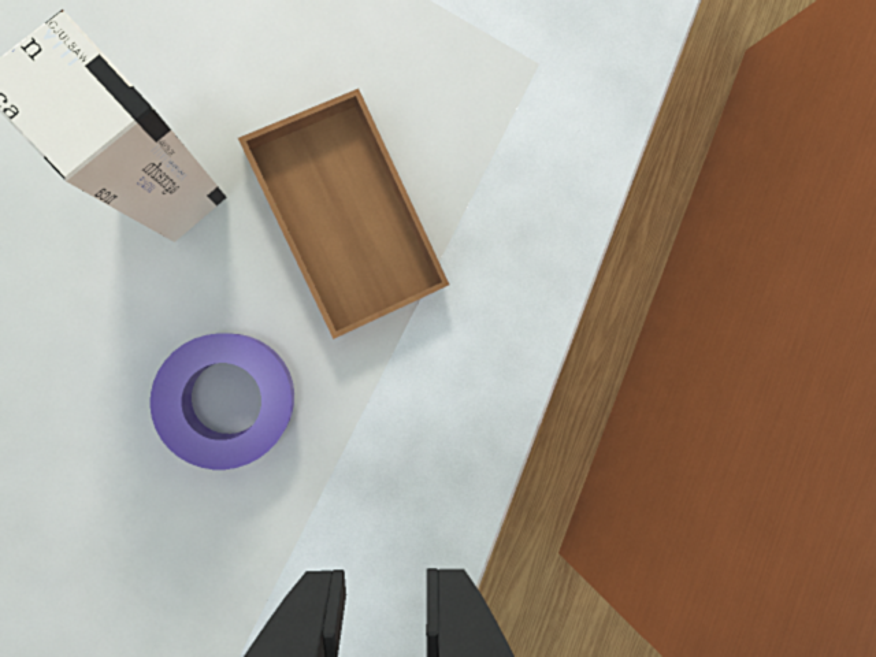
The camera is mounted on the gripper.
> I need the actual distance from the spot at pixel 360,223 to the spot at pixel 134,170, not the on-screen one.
0.114 metres.
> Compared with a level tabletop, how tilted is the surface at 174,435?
0°.
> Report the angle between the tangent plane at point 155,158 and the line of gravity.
0°.
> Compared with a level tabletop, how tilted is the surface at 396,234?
0°.
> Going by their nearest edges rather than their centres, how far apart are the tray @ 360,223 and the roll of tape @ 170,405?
0.024 metres.
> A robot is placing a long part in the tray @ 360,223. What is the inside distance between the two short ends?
0.088 metres.
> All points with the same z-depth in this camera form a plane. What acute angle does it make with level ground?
8°.
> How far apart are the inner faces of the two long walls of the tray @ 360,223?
0.051 metres.
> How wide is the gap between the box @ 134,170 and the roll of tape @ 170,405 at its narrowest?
0.044 metres.
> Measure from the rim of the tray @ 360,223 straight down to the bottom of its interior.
0.014 metres.
